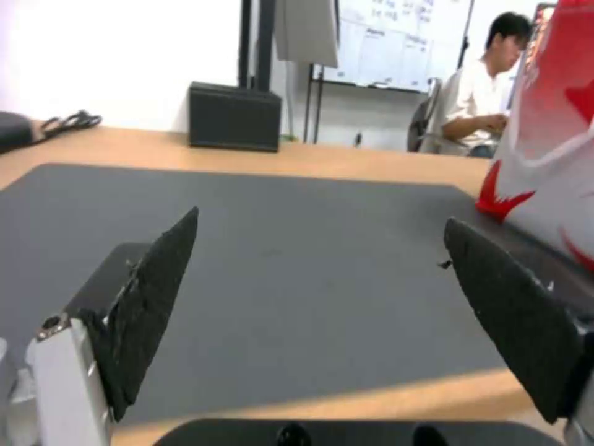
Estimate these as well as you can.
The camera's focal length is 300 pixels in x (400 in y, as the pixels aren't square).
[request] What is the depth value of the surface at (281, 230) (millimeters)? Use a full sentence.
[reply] The distance from the camera to the surface at (281, 230) is 396 millimeters.
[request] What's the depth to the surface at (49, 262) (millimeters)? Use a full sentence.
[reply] The camera sees the surface at (49, 262) at a depth of 284 millimeters.
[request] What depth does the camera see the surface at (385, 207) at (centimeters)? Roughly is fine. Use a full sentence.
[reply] In this image, the depth of the surface at (385, 207) is roughly 51 centimeters.
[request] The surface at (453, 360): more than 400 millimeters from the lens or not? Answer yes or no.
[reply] no
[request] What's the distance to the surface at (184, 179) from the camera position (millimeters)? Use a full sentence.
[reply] Seen from the camera, the surface at (184, 179) lies at a depth of 483 millimeters.
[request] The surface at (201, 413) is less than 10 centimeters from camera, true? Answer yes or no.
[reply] no
